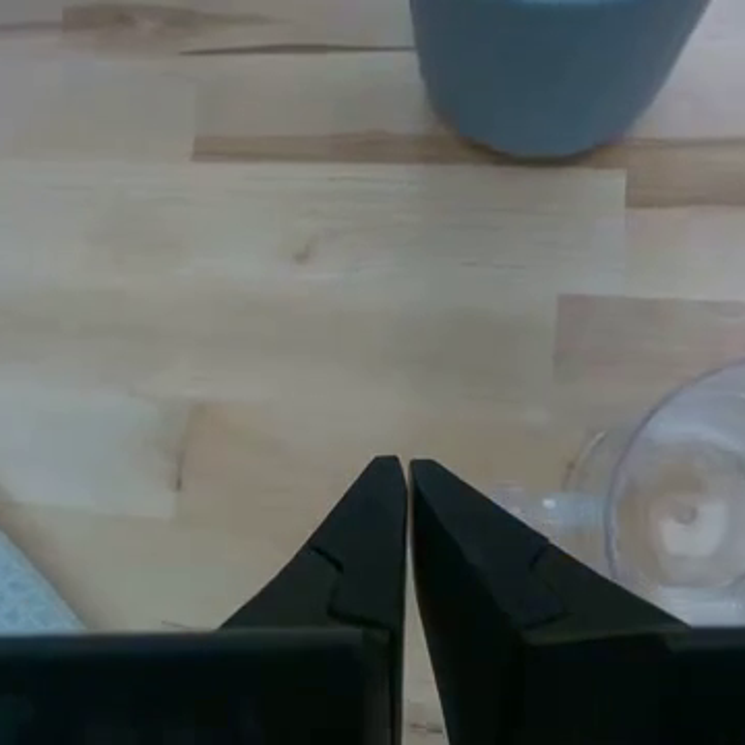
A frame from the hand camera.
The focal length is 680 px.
Operator: If this photo were placed immediately to the left of another photo, would the blue-grey handled mug at 547,71 be closer to the join than to this photo's outer edge?
Robot: yes
Operator: If this photo were mirrored side-to-side, on which side of centre would the blue-grey handled mug at 547,71 be: left or right?
Robot: left
